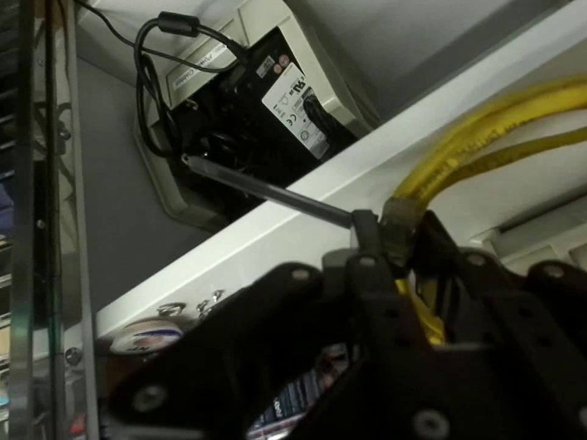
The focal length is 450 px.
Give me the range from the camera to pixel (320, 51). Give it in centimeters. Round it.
47
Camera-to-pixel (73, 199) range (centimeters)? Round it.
37
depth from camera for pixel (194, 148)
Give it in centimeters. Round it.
52
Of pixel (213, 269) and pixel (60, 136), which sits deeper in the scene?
pixel (60, 136)
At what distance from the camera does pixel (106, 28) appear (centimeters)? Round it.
51
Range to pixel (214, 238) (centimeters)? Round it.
26
